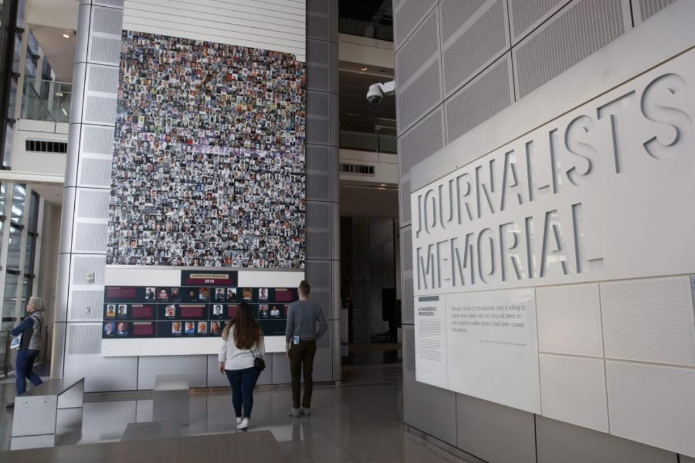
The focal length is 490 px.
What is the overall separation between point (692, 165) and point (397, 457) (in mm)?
3490

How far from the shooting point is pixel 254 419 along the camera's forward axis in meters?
6.24

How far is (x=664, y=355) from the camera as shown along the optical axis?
2.63m

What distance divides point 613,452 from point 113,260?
798cm

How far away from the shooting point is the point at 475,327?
14.2ft

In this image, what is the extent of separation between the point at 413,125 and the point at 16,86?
11.1 m

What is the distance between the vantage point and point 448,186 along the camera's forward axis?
496 centimetres

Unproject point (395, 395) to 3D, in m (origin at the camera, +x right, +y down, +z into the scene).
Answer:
(0.80, 2.75, 8.15)

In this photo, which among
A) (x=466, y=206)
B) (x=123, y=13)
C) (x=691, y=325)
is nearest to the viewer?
(x=691, y=325)

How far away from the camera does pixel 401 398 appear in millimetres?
7844

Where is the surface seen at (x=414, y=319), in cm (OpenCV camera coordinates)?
(78, 103, 569)

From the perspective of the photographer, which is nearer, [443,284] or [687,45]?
[687,45]

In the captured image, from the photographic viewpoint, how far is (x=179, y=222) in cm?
887

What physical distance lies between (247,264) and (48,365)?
8.40 m

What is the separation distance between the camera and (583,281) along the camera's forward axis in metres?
3.20

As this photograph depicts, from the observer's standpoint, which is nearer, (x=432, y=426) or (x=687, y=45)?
(x=687, y=45)

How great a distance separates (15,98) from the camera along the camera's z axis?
11961 mm

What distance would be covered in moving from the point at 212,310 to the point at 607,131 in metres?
7.44

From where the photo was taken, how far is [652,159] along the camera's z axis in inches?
108

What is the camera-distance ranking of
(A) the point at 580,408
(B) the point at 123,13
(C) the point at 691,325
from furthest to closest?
(B) the point at 123,13 > (A) the point at 580,408 > (C) the point at 691,325

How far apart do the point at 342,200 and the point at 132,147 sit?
9.16 m

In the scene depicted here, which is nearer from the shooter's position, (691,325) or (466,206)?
(691,325)

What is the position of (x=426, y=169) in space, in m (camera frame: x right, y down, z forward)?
(0.88, -0.69, 5.45)
